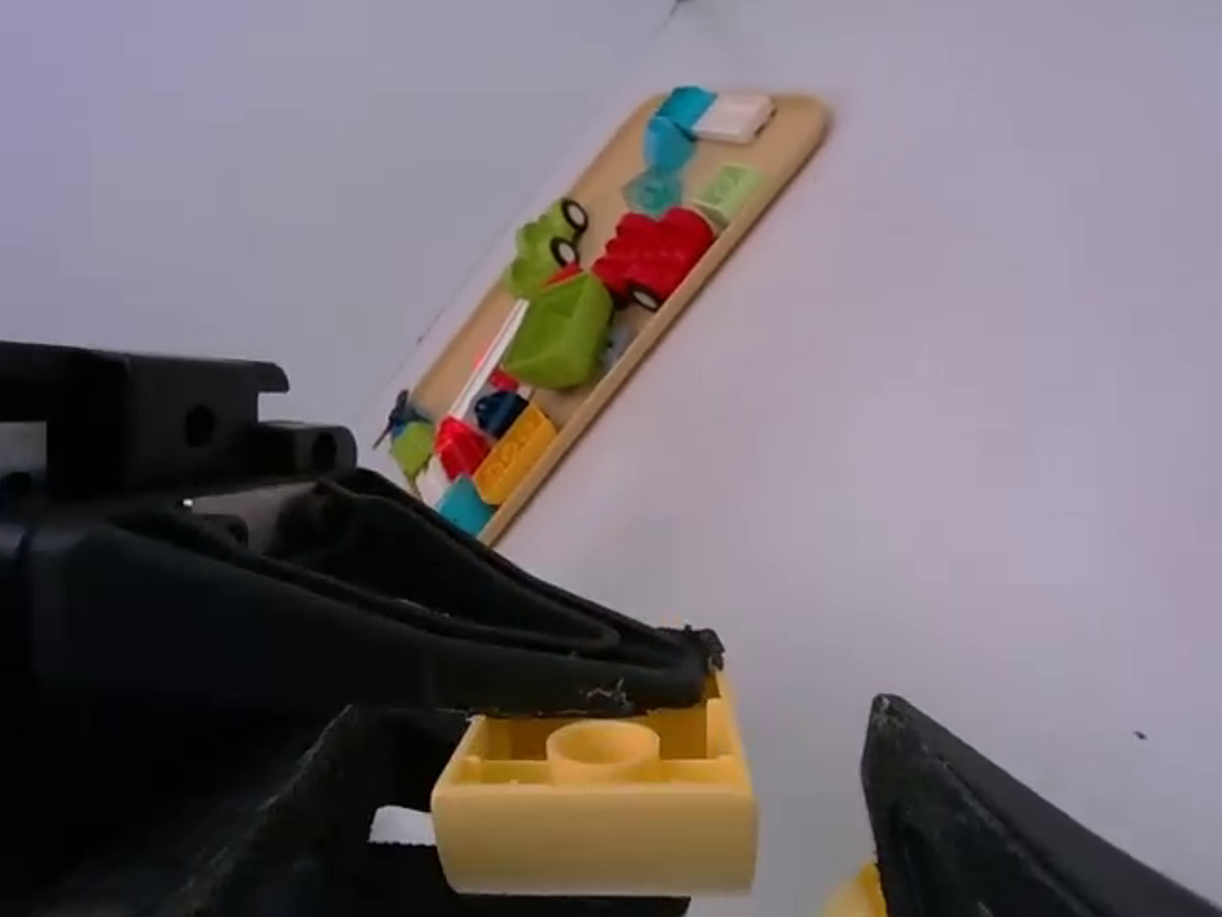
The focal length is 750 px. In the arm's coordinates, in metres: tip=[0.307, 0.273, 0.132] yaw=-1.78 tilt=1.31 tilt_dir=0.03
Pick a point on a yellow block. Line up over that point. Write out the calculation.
Yellow block: pixel (596, 837)
Going straight down, the gripper lands at: (618, 741)
Error right in the image ≈ 0.009 m (as if seen from straight overhead; perspective puts the point's pixel left of the landing spot)
Error up in the image ≈ -0.017 m
Image right, in the arm's axes = (cos(yaw), sin(yaw)) = (cos(-1.78), sin(-1.78)) = (-0.208, -0.978)
Image up, in the arm's axes = (-sin(yaw), cos(yaw)) = (0.978, -0.208)
Move = error right × image right + error up × image up = 0.009 × (-0.208, -0.978) + (-0.017) × (0.978, -0.208) = (-0.018, -0.005) m
New position = tip + move = (0.307, 0.273) + (-0.018, -0.005) = (0.289, 0.268) m
Length of the move = √((-0.018)² + (-0.005)²) = 0.019 m
Lined up before moving (within 0.02 m)? 0.019 < 0.02, so yes
